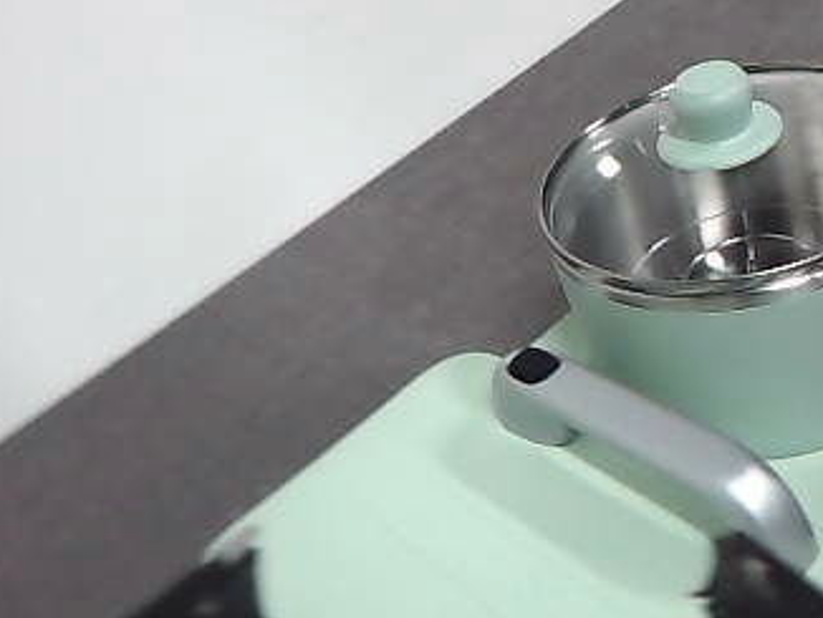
Query: On which side, left or right, of the fingers is the steamer at (771,364)?
Result: right
Query: Going 14 centimeters along the direction the fingers point: short of the steamer at (771,364) still? Reply YES or NO.
Result: YES
